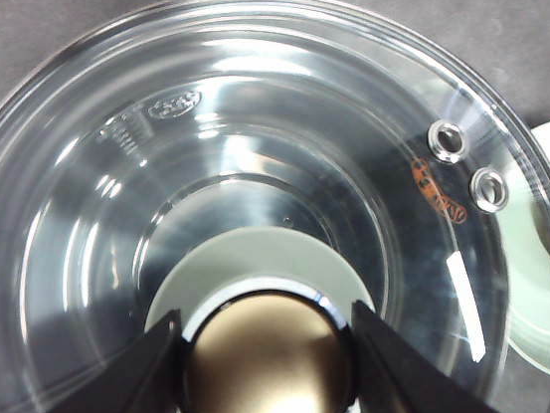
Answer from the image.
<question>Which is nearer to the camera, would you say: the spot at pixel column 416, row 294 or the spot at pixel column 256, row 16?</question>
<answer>the spot at pixel column 256, row 16</answer>
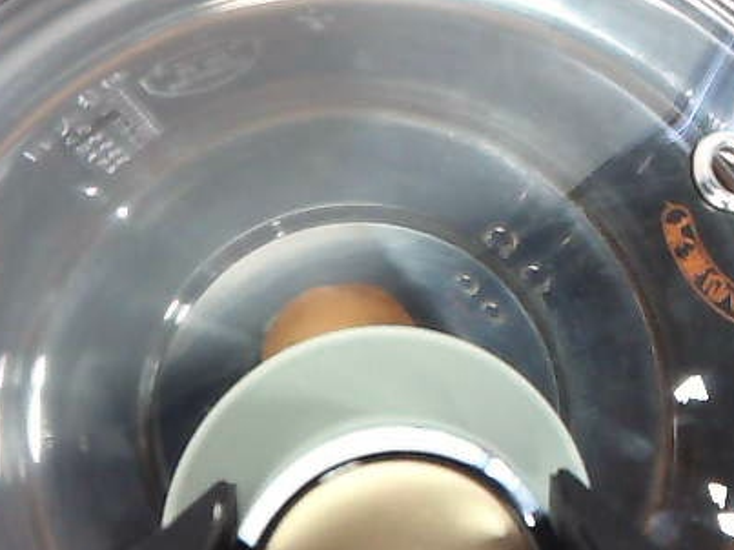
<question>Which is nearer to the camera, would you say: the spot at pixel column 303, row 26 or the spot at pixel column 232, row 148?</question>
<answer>the spot at pixel column 303, row 26</answer>
